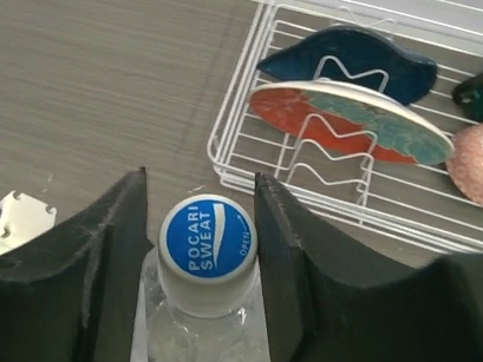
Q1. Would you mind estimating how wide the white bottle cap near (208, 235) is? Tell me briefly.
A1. Side to side, the width of the white bottle cap near (208, 235) is about 2.7cm.

